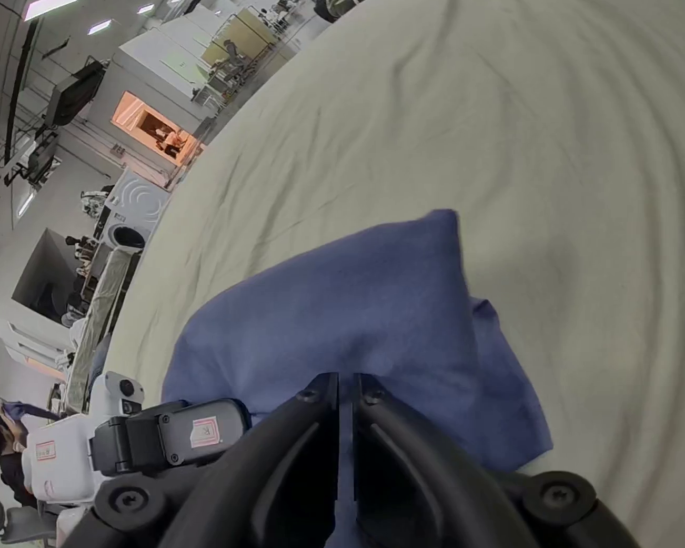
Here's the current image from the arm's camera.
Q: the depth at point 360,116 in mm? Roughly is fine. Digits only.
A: 271
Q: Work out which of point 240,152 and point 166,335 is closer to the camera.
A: point 166,335
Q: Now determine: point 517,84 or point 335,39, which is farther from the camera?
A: point 335,39
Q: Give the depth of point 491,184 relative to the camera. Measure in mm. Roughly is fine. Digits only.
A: 144
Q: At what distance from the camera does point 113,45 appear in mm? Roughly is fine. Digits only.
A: 4925
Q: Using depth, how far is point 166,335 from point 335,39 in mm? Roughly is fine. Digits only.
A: 673
